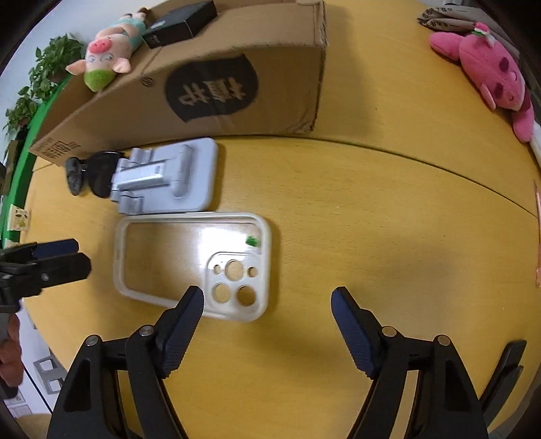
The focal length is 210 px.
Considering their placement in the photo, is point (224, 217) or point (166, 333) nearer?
point (166, 333)

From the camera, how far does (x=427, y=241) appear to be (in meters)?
0.13

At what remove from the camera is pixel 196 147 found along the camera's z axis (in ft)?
0.56

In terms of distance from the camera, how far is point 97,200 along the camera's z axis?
207 millimetres

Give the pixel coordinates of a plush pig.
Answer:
[104,61]

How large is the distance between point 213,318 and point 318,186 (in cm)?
13.8

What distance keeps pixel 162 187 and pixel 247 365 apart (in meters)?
0.17

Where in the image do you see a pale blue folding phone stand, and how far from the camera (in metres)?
[173, 177], 0.162 metres

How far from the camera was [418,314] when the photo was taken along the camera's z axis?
0.13 meters

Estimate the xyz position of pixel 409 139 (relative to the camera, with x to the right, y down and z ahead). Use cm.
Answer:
(13.3, -8.8, 15.0)

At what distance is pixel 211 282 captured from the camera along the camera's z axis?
0.534 ft

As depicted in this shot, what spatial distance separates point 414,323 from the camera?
12.8 centimetres

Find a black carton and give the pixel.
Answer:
[182,24]

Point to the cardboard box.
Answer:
[152,111]

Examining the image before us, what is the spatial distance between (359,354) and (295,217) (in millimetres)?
108

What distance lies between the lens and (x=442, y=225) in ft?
0.43

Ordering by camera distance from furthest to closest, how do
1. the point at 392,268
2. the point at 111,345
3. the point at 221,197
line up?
the point at 221,197 > the point at 392,268 > the point at 111,345

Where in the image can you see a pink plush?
(489, 70)

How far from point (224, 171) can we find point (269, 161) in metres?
0.04

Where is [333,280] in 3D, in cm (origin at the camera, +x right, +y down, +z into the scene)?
(4.8, 3.5, 14.6)

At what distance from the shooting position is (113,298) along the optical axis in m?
0.18

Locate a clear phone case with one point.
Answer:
(192, 263)
